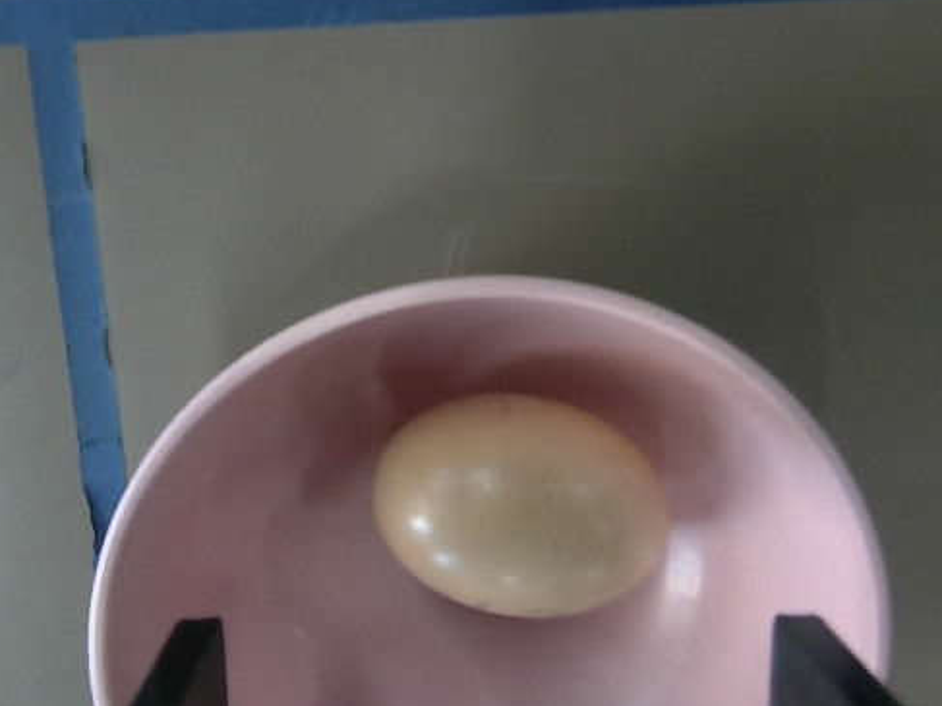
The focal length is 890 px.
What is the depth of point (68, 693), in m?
0.212
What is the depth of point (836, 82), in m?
0.184
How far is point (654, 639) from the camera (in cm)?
19.2
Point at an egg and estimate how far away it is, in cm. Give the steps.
Location: (519, 501)
Edge pixels: (374, 506), (668, 506)
Span in pixels = 668 - 374 = 294 px
Actual span ≈ 5.8 cm
Distance from the camera = focal length * actual span / span in pixels = 890 * 5.8 / 294 = 17.6 cm
